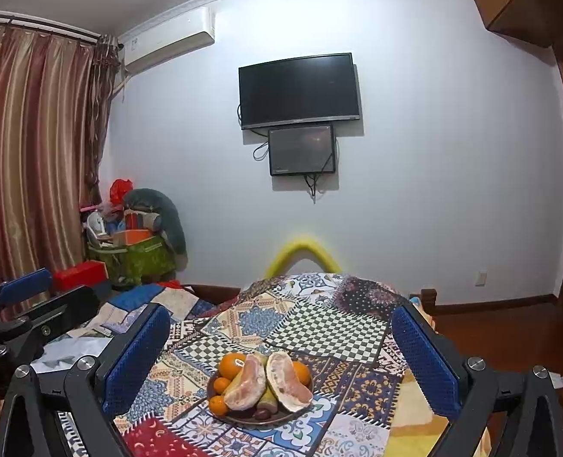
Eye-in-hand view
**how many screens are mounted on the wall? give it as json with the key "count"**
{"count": 2}

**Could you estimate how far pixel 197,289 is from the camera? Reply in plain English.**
1.22 m from the camera.

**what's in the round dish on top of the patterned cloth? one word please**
fruit

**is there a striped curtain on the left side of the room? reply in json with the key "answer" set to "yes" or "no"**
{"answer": "yes"}

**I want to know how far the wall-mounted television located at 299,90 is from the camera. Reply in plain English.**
I'd estimate 1.43 m.

